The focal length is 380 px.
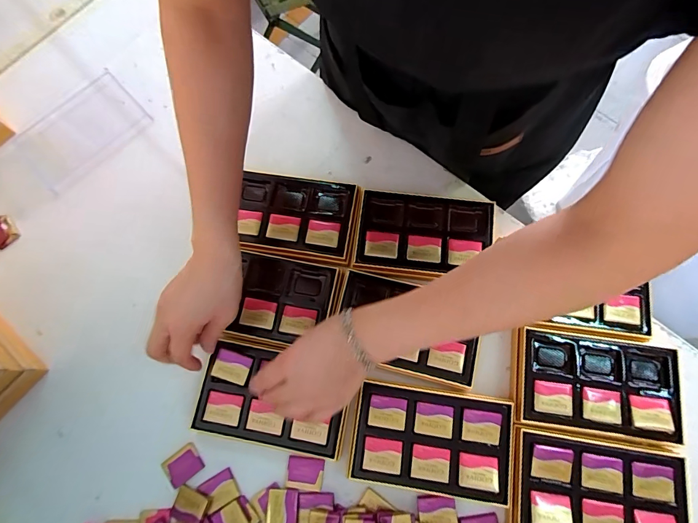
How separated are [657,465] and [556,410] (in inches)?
4.25

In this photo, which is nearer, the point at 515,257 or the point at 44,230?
the point at 515,257

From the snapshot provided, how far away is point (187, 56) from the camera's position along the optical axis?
0.322m

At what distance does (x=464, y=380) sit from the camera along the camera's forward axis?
421mm

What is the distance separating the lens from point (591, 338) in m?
0.436

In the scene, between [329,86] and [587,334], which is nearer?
[587,334]

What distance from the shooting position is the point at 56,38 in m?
0.602

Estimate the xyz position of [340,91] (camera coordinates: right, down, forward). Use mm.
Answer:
(-11, -232, 523)

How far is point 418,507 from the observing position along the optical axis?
16.08 inches

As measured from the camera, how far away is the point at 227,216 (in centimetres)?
36.1

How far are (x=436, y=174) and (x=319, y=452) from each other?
373mm

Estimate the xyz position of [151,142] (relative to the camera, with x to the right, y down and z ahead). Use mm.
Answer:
(-292, -176, 566)

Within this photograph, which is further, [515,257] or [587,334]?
[587,334]

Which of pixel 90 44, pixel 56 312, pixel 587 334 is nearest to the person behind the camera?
pixel 587 334

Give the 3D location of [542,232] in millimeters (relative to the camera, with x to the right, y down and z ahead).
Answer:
(139, -21, 276)

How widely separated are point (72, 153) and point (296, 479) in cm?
53.6

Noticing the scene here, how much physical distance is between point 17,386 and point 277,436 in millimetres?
314

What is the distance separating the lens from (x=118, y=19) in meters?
0.613

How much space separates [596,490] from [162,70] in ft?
2.565

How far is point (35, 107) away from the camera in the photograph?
0.564 metres

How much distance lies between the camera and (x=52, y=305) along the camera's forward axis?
1.637ft

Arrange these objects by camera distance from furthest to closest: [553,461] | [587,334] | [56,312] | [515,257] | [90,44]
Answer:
[90,44]
[56,312]
[587,334]
[553,461]
[515,257]

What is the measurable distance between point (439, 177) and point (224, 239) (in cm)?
30.4
